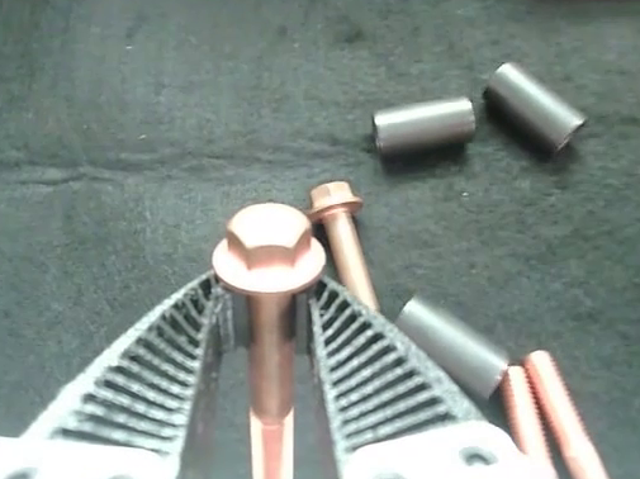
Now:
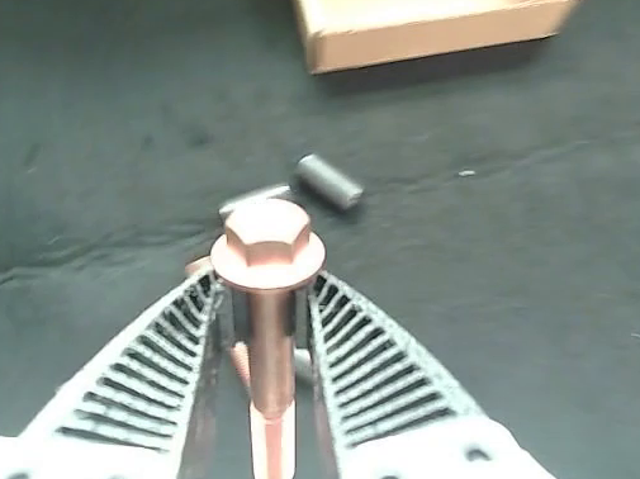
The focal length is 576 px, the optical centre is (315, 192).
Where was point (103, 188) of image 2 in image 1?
[214, 80]
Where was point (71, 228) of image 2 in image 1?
[165, 125]
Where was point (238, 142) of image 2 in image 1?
[402, 46]
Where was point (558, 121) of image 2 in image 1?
out of view
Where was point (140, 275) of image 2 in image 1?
[244, 201]
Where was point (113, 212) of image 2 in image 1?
[222, 112]
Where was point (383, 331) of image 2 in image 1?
on the gripper
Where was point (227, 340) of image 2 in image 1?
on the gripper
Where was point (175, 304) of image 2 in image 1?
on the gripper
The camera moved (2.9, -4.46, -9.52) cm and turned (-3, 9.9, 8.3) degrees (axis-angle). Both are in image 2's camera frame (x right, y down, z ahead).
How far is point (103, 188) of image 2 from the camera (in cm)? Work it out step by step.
Match in image 1: (214, 80)
Lens distortion: small
Without the rotation = (214, 80) rotated by (3, -9.9, -8.3) degrees = (87, 66)
Shift in y = 66 - 188 = -122 px
Pixels from centre = 66 - 192 = -126 px
Depth = (focal length * move down - pixels from centre * move ahead) / shift = (576 * (-4.46) - (-126) * (-9.52)) / (-122) = (-2568.96 - 1199.52) / (-122) = -3768.48 / (-122) = 30.9 cm
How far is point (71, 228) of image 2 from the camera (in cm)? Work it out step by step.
Match in image 1: (165, 125)
Lens distortion: small
Without the rotation = (165, 125) rotated by (3, -9.9, -8.3) degrees = (40, 120)
Shift in y = 120 - 228 = -108 px
Pixels from centre = 120 - 192 = -72 px
Depth = (focal length * move down - pixels from centre * move ahead) / shift = (576 * (-4.46) - (-72) * (-9.52)) / (-108) = (-2568.96 - 685.44) / (-108) = -3254.4 / (-108) = 30.1 cm
